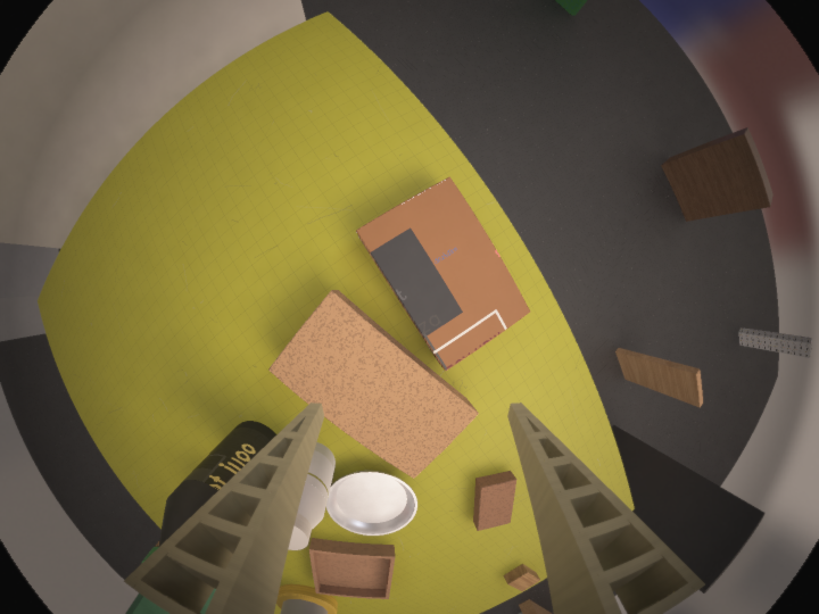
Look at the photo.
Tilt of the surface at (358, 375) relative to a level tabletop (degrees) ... 0
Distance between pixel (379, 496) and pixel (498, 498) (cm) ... 12.0
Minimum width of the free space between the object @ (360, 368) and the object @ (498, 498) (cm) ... 7.3
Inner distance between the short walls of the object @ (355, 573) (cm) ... 9.7
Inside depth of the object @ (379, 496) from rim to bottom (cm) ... 1.1
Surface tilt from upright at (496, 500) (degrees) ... 90
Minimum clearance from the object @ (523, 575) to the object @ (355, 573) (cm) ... 16.2
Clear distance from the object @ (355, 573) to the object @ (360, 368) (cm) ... 13.1
